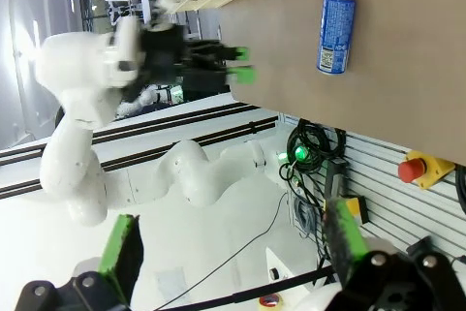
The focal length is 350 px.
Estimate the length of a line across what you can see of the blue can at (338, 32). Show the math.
Physical size ≈ 4.9 cm
Edges: (321, 30), (351, 34)
Size in pixels = sqrt((351 - 321)^2 + (34 - 30)^2) = 30 px
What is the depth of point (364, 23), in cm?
51.3
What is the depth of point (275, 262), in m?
1.213
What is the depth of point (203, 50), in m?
0.522
